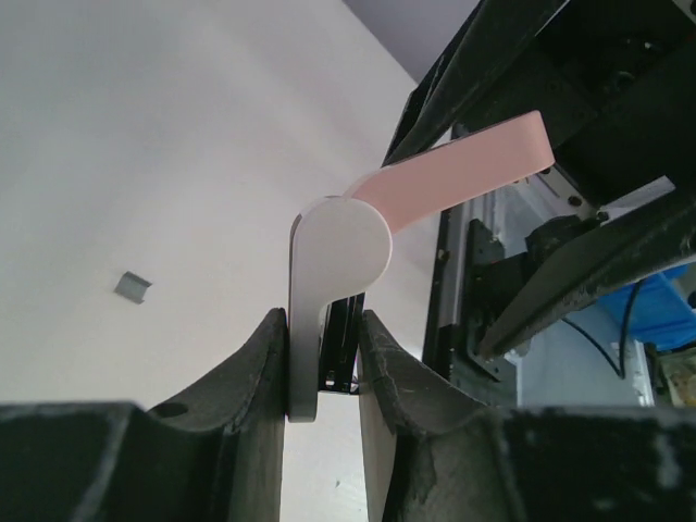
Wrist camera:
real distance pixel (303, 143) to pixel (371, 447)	36.6 cm
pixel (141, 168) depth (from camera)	30.8 cm
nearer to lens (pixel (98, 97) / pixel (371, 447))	pixel (371, 447)
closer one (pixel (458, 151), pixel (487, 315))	pixel (458, 151)
